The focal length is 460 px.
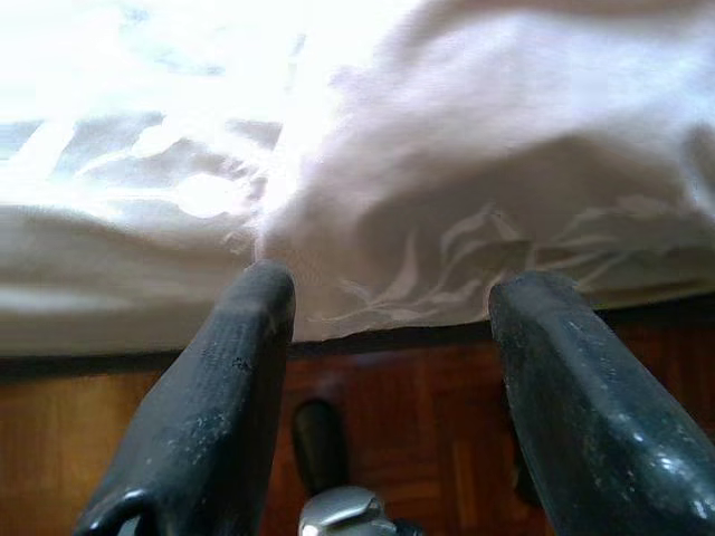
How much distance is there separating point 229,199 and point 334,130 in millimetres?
73

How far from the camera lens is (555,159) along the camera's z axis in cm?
13.2

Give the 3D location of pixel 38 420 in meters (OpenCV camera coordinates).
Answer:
(-0.486, 0.231, 0.668)

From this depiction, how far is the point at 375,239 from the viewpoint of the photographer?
165 millimetres

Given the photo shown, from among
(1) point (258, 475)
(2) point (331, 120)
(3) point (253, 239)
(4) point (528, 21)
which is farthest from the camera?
(3) point (253, 239)

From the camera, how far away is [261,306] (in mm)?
79

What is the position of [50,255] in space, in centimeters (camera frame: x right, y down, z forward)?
(-14.3, -0.5, 20.5)

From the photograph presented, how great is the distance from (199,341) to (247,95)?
16.6 centimetres

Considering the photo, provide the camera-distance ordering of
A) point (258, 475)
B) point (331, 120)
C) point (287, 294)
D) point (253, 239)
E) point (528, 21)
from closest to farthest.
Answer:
point (258, 475) → point (287, 294) → point (528, 21) → point (331, 120) → point (253, 239)

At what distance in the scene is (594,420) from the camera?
59 mm

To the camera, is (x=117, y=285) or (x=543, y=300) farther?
(x=117, y=285)

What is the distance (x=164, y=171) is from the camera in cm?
20.4

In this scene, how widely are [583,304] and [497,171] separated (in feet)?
0.217

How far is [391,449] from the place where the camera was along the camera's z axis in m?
0.690

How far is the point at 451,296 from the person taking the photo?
7.76 inches

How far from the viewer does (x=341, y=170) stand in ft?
0.496

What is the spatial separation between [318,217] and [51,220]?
0.131 meters

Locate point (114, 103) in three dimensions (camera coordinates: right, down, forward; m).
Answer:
(-0.114, -0.076, 0.205)

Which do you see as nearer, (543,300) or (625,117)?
(543,300)

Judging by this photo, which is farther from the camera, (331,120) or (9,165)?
(9,165)

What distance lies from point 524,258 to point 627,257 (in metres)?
0.039

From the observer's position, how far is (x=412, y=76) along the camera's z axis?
0.427ft

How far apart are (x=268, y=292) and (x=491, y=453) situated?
709 millimetres
